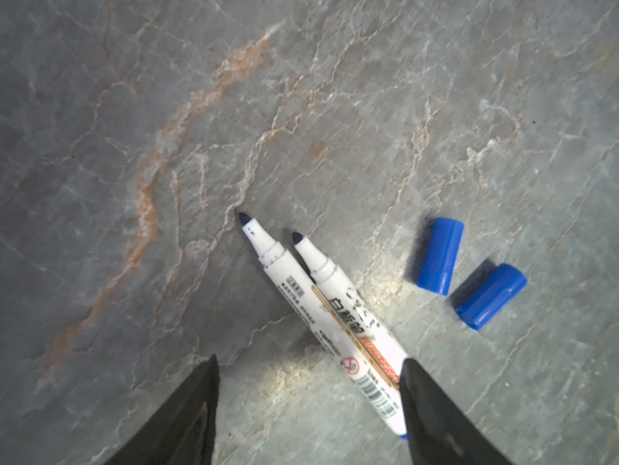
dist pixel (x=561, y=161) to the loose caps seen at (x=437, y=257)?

9.6 cm

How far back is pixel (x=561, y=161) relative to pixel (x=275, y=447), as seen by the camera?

2.2 cm

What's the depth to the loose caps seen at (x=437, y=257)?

12.7 cm

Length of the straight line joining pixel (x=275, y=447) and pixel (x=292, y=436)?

0.9 cm

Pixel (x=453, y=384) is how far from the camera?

14.3 cm

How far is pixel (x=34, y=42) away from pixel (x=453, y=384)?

24.4 cm

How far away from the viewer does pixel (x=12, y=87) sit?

10.2 cm

